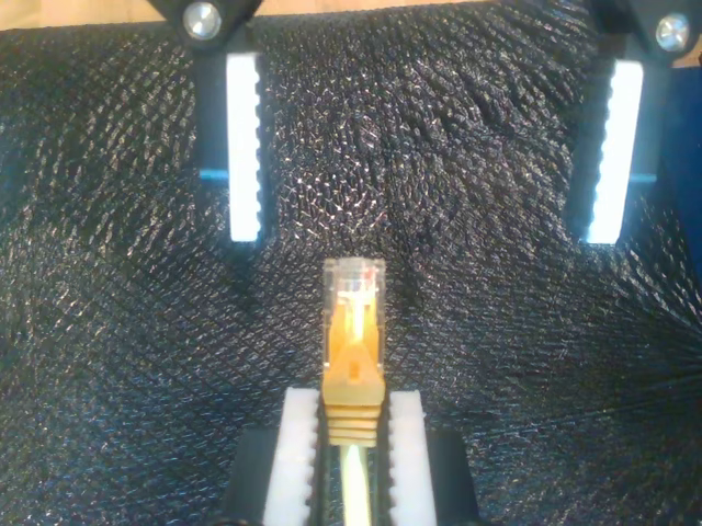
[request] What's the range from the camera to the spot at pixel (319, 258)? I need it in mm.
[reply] 467 millimeters.
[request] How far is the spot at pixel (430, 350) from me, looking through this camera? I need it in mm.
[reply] 450 millimeters.
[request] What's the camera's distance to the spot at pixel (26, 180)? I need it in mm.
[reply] 473 millimeters.
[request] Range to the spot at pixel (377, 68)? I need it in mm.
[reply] 515 millimeters.
